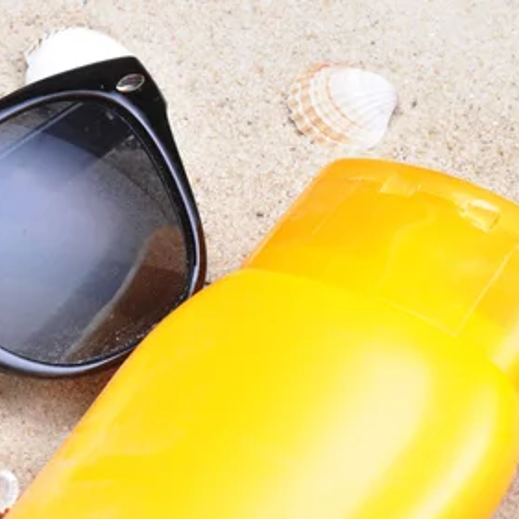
As the crow flies, the yellow sunscreen bottle near (313, 425) to the yellow flip-top cap near (446, 263) is 41 mm.
The straight-line distance between the spot at (482, 420) and the ridged scallop shell near (342, 106) is 128 mm.
The distance from the camera to the yellow flip-top cap near (446, 263) is 329 mm.
The spot at (482, 420) has a depth from the camera of 315 mm.
From the viewpoint of this photo, the yellow sunscreen bottle near (313, 425) is 311 mm away.
The depth at the spot at (180, 477) is 309 mm.
Measured in 3D, the distance from the spot at (180, 477) to the spot at (130, 209) is 93 mm.
Relative to the camera, the ridged scallop shell near (342, 106) sits at a depth of 424 mm.
